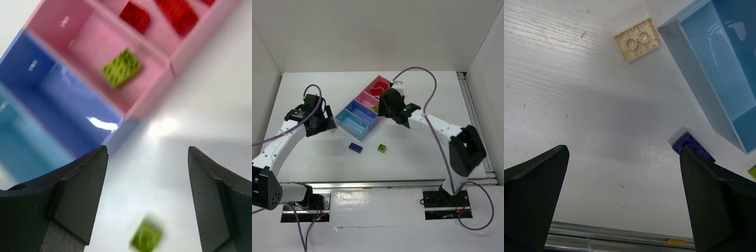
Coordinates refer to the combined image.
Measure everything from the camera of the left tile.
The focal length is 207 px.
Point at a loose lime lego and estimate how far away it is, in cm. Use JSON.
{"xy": [146, 237], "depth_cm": 26.4}
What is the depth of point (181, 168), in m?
0.273
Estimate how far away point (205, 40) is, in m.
0.255
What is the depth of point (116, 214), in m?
0.289
